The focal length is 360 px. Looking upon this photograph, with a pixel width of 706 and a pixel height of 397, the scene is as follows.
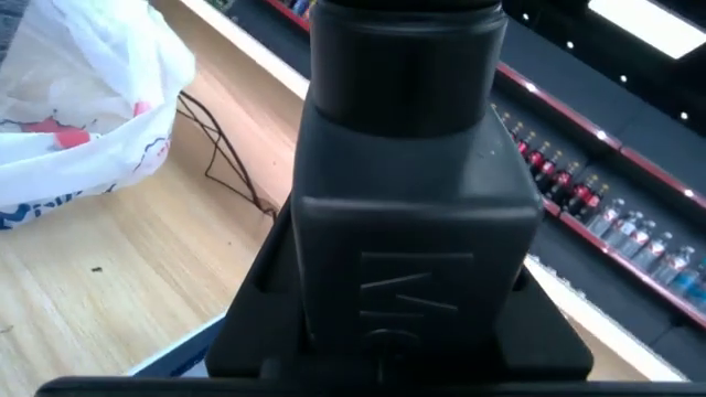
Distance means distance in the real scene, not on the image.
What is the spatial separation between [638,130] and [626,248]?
974mm

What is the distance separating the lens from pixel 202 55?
1.905ft

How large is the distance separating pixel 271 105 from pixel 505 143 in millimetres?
512

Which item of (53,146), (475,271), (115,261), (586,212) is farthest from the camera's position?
(586,212)

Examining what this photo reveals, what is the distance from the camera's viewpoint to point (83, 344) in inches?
8.00

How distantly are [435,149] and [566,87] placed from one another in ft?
11.363

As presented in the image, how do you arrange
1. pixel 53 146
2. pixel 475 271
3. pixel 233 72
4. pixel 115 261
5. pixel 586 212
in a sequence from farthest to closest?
pixel 586 212
pixel 233 72
pixel 115 261
pixel 53 146
pixel 475 271

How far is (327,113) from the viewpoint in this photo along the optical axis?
0.063 metres

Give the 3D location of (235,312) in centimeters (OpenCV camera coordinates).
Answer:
(-2.3, 2.3, 7.4)

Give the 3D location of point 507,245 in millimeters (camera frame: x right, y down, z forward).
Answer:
(24, 7, 55)

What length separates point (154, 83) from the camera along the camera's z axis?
0.329 m

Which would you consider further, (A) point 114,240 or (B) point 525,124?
(B) point 525,124

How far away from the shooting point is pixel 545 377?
65 millimetres

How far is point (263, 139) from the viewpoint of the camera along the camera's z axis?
54.7 cm

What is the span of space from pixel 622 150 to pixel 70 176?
317.4cm

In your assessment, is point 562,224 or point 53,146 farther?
point 562,224

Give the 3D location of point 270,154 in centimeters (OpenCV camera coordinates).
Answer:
(-11.9, -6.7, 54.4)

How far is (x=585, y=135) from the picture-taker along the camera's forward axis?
267.1cm

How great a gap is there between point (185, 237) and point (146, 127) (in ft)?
0.383

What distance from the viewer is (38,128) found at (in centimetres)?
32.3

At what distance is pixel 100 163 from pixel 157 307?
108mm

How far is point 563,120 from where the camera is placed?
2740 millimetres
